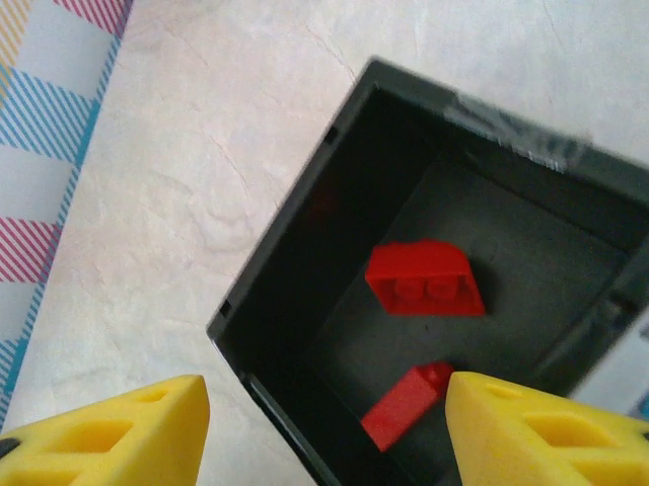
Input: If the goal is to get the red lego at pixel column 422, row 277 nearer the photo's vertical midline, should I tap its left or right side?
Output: right
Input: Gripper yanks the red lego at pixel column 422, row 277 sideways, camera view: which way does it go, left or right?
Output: left
